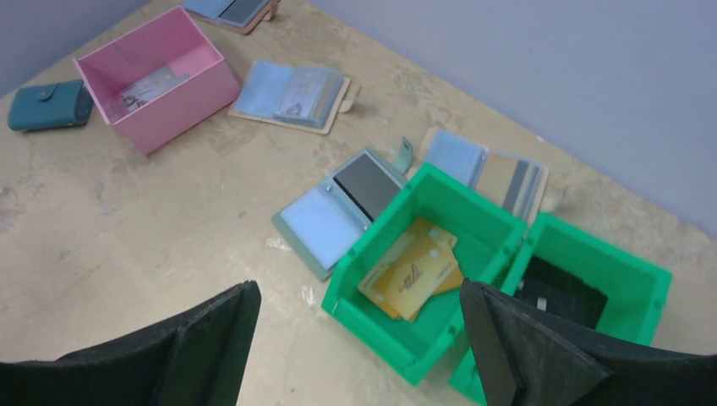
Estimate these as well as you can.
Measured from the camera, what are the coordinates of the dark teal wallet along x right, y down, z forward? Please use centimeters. (-47.0, -15.1, 54.3)
